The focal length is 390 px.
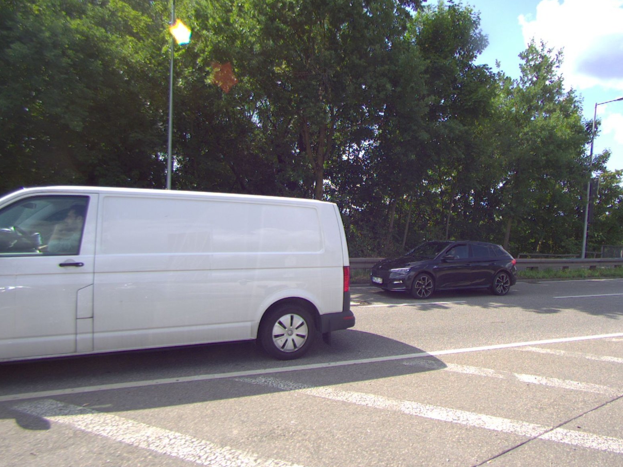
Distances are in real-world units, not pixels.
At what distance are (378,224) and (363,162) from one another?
3811mm

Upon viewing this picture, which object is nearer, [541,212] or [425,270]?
[425,270]

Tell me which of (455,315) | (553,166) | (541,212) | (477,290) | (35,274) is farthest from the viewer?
(541,212)

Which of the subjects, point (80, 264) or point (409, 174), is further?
point (409, 174)

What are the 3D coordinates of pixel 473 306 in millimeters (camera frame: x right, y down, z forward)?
(3477, 1495, 8249)

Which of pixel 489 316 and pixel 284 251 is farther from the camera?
pixel 489 316

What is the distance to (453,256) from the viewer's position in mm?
10098

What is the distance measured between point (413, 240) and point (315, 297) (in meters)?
15.4

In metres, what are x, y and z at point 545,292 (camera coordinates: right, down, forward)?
(6.64, 1.60, 10.81)

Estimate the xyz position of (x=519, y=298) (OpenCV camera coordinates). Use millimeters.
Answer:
(5160, 1560, 9496)

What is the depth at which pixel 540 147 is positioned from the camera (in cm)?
1647

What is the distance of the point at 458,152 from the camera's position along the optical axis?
45.1 feet

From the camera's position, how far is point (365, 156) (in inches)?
784

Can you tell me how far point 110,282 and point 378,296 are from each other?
22.1 ft

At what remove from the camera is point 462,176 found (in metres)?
15.6

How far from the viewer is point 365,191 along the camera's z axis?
55.9ft

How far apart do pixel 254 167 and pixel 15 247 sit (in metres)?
15.2

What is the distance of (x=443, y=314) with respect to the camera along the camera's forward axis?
748 cm

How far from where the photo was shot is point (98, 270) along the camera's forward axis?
13.1 ft

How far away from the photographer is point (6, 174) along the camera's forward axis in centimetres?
1363

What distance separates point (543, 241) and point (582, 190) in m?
9.42

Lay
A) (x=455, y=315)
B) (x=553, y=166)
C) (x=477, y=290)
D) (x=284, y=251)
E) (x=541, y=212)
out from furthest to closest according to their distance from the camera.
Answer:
(x=541, y=212)
(x=553, y=166)
(x=477, y=290)
(x=455, y=315)
(x=284, y=251)

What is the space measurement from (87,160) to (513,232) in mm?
24931
